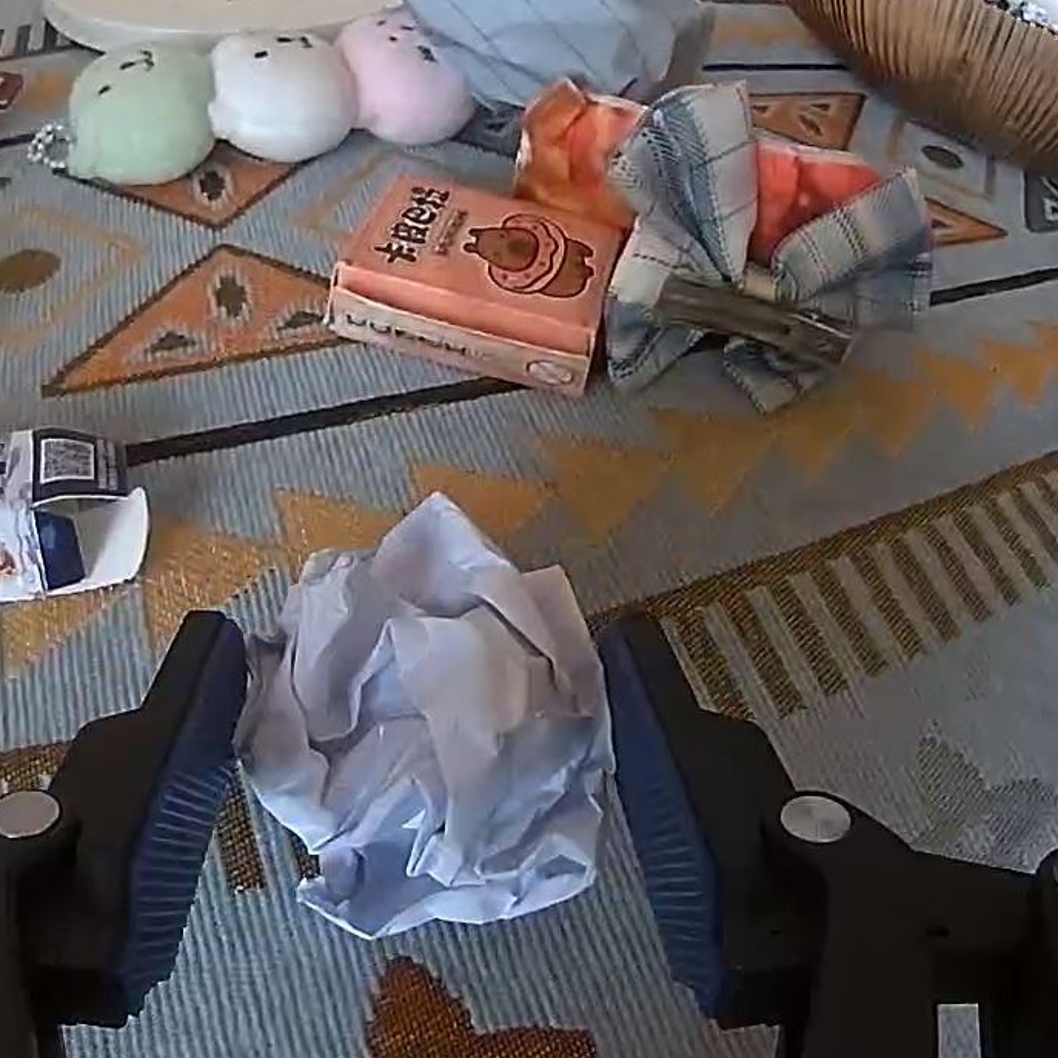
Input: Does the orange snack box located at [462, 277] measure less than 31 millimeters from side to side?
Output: No.
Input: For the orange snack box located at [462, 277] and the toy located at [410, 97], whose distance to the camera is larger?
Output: Looks like the toy.
